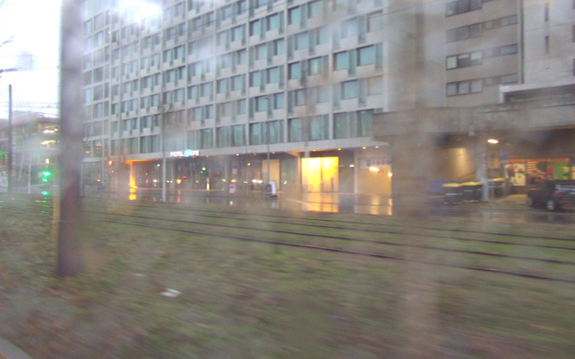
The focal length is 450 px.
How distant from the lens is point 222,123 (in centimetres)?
5262

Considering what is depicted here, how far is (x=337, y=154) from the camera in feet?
145

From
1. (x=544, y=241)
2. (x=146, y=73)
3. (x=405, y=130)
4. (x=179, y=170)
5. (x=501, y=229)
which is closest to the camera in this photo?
(x=544, y=241)

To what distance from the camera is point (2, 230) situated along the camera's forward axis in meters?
12.2

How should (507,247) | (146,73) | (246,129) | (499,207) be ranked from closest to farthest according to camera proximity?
(507,247) < (499,207) < (246,129) < (146,73)

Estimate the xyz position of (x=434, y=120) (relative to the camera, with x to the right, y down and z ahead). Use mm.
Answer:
(10745, -4171, 32474)

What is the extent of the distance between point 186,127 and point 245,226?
47.0m

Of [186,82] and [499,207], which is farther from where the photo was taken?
[186,82]

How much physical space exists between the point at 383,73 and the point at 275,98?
13.2 metres

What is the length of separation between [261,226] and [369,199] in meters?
33.0

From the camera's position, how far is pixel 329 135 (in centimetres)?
4214

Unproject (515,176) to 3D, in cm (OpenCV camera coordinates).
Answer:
(1892, -28, 3705)

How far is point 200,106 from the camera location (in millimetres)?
55287

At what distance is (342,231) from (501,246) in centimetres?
380

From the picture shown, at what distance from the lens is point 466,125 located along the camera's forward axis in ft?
107

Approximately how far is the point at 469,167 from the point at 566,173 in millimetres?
17275

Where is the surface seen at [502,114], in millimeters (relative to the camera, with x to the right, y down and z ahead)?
(14949, -4376, 30963)

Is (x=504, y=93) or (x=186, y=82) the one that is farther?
(x=186, y=82)

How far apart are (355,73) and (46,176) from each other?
5604 cm

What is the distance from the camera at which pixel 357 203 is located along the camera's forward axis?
42.8 metres

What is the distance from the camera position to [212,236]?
1039 centimetres

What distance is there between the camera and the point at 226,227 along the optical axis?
12292 mm

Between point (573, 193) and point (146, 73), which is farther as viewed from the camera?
point (146, 73)
